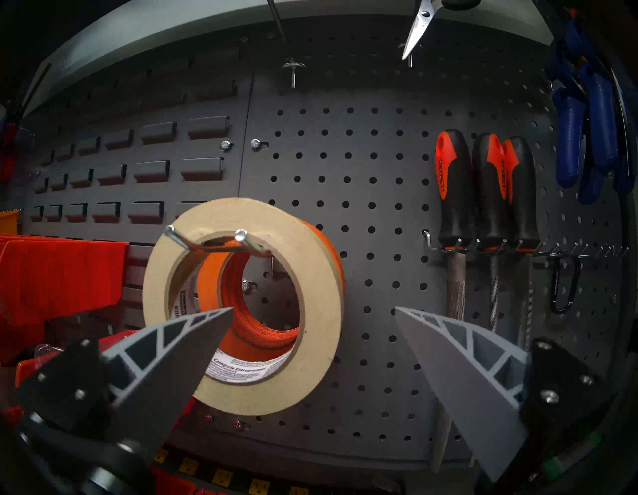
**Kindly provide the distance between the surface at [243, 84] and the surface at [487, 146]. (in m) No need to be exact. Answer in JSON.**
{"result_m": 0.27}

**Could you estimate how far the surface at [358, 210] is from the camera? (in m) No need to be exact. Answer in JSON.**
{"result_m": 0.23}

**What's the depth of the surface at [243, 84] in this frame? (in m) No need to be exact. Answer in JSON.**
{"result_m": 0.26}

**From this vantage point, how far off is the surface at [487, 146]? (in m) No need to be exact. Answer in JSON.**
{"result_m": 0.19}

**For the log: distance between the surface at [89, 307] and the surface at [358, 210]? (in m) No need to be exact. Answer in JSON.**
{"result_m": 0.30}

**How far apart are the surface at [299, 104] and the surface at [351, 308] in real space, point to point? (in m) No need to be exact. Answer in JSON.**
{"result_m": 0.22}

